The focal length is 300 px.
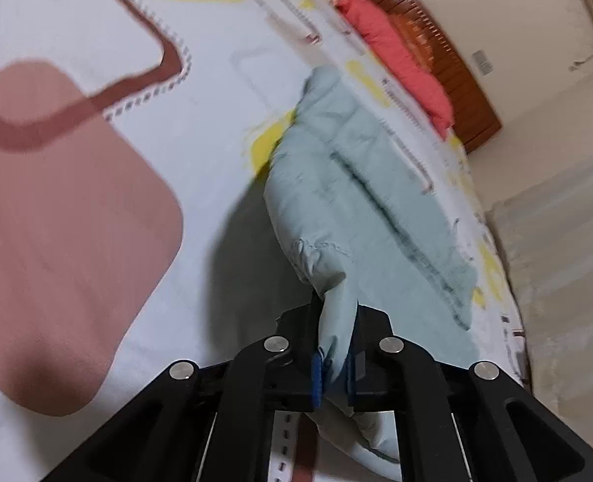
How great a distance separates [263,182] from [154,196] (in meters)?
0.111

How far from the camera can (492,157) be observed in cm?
158.6

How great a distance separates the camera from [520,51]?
4.278 feet

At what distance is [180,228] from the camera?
0.644 feet

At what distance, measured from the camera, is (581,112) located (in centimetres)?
109.7

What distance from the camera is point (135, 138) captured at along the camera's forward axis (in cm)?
19.2

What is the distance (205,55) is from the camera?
11.05 inches

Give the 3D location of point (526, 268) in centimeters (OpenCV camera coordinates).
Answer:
(89.3, 13.1, 94.8)

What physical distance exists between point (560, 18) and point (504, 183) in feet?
4.456

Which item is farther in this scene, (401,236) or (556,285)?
(556,285)

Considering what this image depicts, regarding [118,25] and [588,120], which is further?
[588,120]

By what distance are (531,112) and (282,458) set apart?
234.0cm

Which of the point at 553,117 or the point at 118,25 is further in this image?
the point at 553,117

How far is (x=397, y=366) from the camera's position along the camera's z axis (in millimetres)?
69

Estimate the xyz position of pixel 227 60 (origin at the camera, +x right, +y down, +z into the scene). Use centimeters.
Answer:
(-8.7, -20.6, 30.5)

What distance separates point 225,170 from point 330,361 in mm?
201

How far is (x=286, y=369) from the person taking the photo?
7.5 cm

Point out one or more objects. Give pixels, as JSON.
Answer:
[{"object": "patterned bed", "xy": [63, 198]}, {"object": "pale green jacket", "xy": [359, 188]}]
